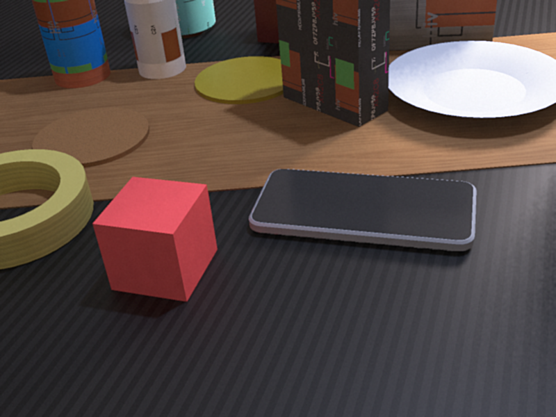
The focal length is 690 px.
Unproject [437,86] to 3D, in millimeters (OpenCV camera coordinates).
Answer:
(136, -104, 583)

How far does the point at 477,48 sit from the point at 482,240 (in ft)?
0.862

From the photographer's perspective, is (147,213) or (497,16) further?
(497,16)

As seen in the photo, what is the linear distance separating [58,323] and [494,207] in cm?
27.8

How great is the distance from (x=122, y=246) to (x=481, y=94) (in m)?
0.334

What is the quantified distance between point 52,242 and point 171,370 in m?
0.138

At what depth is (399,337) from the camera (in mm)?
358

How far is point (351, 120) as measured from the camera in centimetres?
54.6

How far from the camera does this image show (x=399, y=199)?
44.4 cm

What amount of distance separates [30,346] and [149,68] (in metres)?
0.342

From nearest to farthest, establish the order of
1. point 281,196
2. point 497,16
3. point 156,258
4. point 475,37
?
point 156,258
point 281,196
point 475,37
point 497,16

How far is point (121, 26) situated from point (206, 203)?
45.0 centimetres

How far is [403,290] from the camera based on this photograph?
0.388 metres

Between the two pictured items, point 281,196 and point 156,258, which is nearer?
point 156,258

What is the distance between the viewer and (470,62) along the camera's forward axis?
1.999 feet

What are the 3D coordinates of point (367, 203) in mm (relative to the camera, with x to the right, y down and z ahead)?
(58, -3, 443)

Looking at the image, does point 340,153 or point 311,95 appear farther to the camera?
point 311,95

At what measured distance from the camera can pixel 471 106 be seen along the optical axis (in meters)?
0.549

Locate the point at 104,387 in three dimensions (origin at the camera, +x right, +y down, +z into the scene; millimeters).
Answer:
(-87, 90, 346)

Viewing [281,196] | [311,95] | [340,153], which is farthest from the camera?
[311,95]

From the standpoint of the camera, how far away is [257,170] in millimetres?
502

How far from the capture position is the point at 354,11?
0.492 metres

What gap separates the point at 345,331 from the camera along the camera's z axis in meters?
0.365
